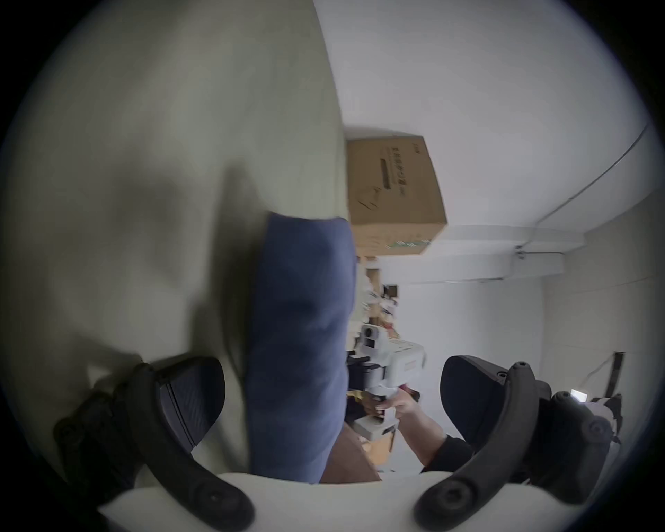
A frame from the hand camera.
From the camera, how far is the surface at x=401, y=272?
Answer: 3.19 meters
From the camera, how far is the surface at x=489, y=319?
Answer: 2.78 meters
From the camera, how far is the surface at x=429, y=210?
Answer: 0.89 meters
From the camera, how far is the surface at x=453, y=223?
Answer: 2.15 meters
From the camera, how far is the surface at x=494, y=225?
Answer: 2.08 meters
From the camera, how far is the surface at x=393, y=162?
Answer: 0.98 meters
